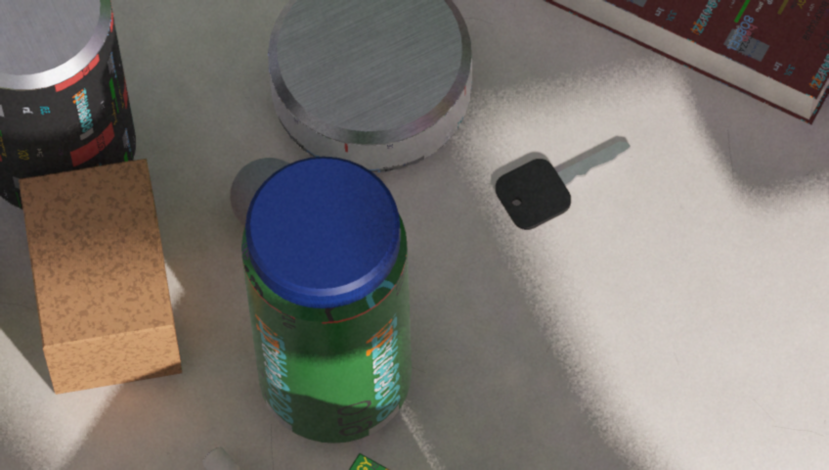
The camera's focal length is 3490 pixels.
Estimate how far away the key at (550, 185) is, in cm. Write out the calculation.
Real size ≈ 6.0 cm
Endpoints: (505, 208), (630, 145)
Apparent size = sqrt((630 - 505)^2 + (208 - 145)^2) = 140 px
Distance = focal length * real size / apparent size = 3490 * 6.0 / 140 = 149.6 cm
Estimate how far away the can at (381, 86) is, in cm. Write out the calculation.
Real size ≈ 8.3 cm
Endpoints: (271, 86), (471, 86)
Apparent size = 471 - 271 = 200 px
Distance = focal length * real size / apparent size = 3490 * 8.3 / 200 = 144.8 cm
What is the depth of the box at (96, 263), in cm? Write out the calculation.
Real size ≈ 8.8 cm
Endpoints: (81, 169), (116, 384)
Apparent size = sqrt((116 - 81)^2 + (384 - 169)^2) = 218 px
Distance = focal length * real size / apparent size = 3490 * 8.8 / 218 = 140.9 cm
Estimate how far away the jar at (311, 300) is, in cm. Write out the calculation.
Real size ≈ 6.1 cm
Endpoints: (248, 303), (408, 296)
Apparent size = sqrt((408 - 248)^2 + (303 - 296)^2) = 160 px
Distance = focal length * real size / apparent size = 3490 * 6.1 / 160 = 133.1 cm
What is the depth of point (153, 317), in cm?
138.3
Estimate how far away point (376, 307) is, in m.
1.302
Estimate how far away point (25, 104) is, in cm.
136.0
